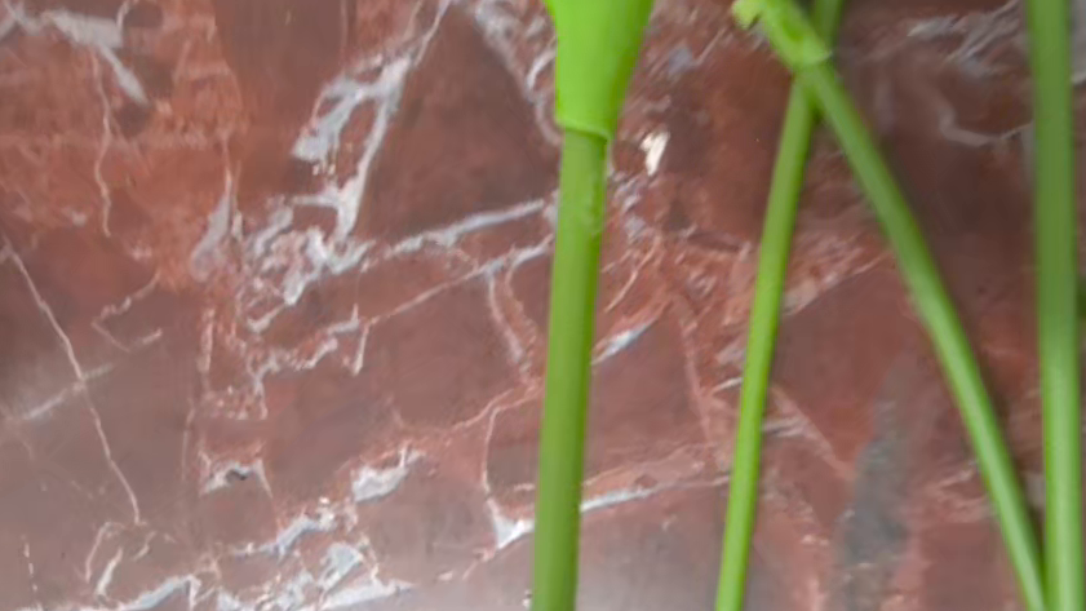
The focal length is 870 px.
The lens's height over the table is 0.159 metres.
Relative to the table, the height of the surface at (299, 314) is 0.000 metres.
